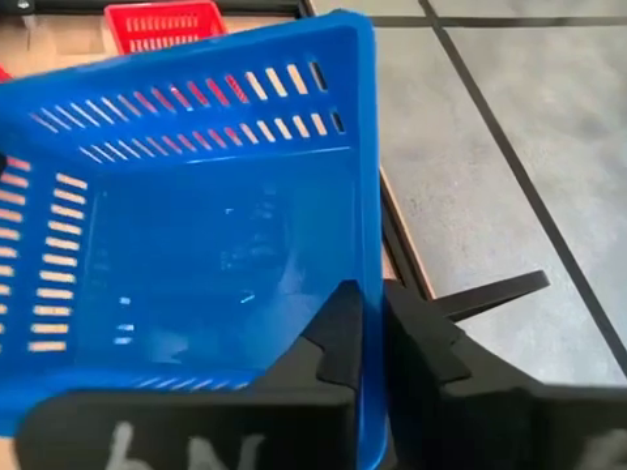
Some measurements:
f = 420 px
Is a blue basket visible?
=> yes
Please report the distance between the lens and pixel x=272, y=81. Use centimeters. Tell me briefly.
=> I'd estimate 13.8 cm.
